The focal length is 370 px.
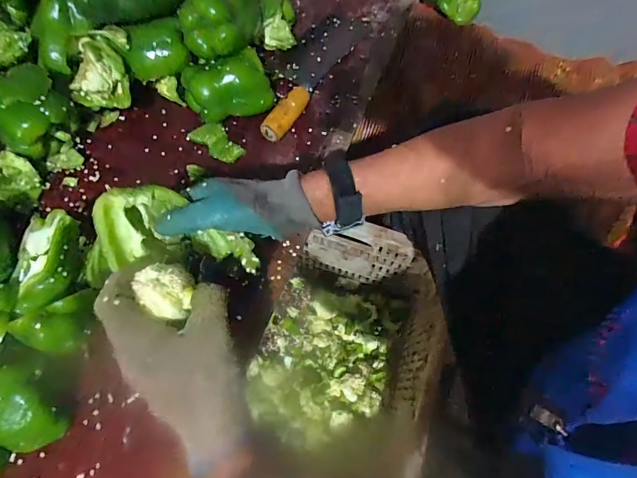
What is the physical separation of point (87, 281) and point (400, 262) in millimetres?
426

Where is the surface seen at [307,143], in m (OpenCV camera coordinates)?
(-0.015, -0.127, 0.503)

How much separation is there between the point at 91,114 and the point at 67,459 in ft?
1.312

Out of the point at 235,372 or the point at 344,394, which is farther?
the point at 344,394

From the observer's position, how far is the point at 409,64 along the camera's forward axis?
59.3 cm

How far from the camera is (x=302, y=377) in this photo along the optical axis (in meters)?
0.662

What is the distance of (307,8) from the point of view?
1.949 ft

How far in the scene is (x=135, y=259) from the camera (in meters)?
0.328

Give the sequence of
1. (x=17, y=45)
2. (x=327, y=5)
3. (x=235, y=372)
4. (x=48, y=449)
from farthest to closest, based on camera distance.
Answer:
(x=327, y=5)
(x=17, y=45)
(x=48, y=449)
(x=235, y=372)

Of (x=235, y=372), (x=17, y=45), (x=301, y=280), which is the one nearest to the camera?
(x=235, y=372)

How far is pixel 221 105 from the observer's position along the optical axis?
47.4 cm

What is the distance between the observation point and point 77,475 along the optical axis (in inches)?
13.74

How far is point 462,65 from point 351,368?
1.772 feet

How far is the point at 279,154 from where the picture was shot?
492mm

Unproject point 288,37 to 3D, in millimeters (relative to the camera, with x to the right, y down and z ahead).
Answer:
(-41, -278, 521)

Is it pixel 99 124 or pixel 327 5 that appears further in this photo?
pixel 327 5

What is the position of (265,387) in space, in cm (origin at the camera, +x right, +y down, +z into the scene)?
(-9.3, 26.6, 66.6)

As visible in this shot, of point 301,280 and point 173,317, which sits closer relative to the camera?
point 173,317

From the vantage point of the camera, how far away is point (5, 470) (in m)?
0.349

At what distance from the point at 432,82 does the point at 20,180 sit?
60.5 cm

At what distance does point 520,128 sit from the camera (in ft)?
0.987

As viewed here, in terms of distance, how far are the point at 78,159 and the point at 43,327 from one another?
0.244m

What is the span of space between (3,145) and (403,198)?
464mm
